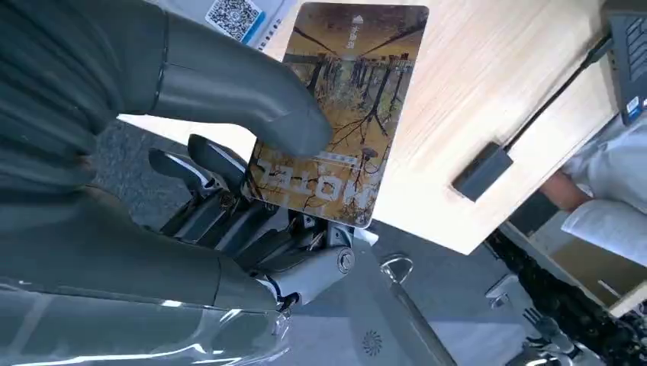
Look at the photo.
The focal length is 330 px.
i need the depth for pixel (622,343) ~56.0 inches
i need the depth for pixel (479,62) ~12.0 inches
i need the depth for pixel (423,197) ~15.7 inches
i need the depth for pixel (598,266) ~77.8 inches
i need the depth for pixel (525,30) ~12.0 inches
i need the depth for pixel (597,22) ~13.2 inches
